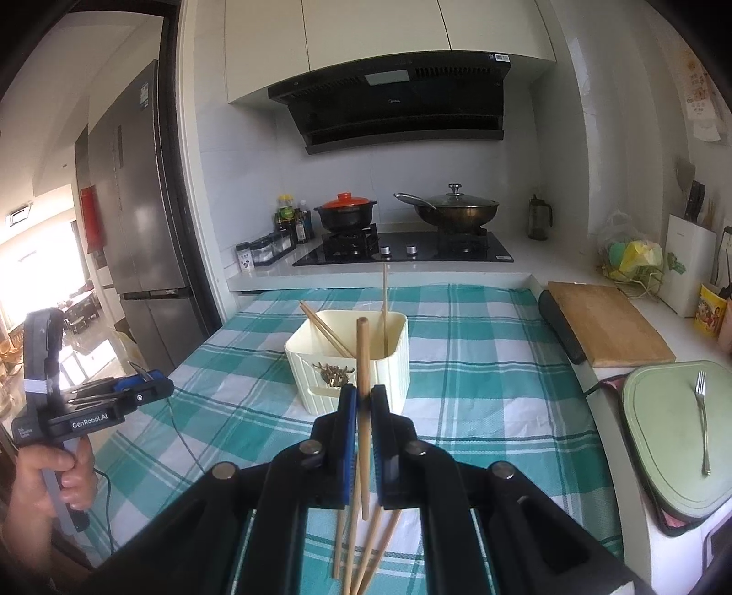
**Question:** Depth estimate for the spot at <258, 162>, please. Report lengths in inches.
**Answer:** 42.9 in.

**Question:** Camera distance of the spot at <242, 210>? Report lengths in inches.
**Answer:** 40.7 in.

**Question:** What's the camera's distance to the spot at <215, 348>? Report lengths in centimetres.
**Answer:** 64.8 cm.

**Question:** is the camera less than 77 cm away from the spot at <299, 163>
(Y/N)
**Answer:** N.

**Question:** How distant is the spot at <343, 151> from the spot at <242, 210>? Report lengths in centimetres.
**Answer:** 55.4 cm.

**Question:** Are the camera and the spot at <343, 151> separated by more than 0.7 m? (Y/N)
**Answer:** Y.

